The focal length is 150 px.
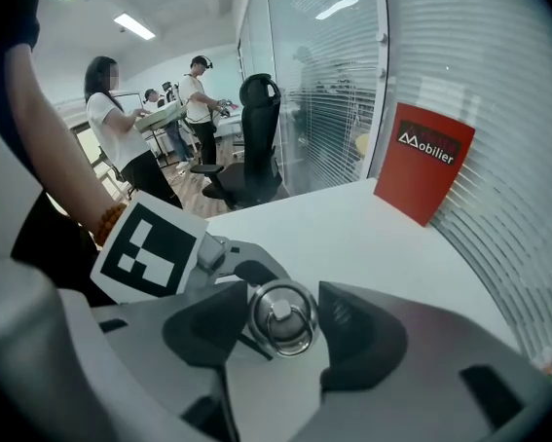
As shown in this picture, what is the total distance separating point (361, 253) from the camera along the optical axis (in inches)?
10.60

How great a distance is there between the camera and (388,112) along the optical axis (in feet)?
0.953

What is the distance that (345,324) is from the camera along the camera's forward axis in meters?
0.065

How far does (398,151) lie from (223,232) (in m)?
0.457

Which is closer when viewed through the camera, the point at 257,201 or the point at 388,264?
the point at 388,264

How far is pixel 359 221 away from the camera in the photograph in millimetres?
322

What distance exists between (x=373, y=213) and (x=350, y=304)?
0.348 meters

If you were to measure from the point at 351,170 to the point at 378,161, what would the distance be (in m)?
0.167

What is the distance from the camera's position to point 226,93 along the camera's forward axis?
2.593 meters

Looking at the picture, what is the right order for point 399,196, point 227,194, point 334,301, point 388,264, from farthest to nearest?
point 227,194 > point 399,196 > point 388,264 > point 334,301

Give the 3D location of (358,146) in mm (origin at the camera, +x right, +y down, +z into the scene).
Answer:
(316, -281, 471)

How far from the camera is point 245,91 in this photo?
564mm

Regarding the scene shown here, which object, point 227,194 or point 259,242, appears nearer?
point 259,242

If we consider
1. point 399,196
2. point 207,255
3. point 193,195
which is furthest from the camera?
point 193,195

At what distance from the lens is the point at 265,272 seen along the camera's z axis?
0.599 feet

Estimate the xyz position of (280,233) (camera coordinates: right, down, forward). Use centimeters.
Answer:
(1.1, 2.7, 32.6)

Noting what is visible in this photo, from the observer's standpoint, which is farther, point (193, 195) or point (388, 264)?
point (193, 195)

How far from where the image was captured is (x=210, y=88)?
2416 mm

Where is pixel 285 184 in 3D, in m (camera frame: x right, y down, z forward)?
(0.116, -0.439, 1.723)

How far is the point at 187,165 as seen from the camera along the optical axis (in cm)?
267.9

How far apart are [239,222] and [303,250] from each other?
0.170m

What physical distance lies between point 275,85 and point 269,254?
902 millimetres

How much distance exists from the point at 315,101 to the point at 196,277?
88.2cm
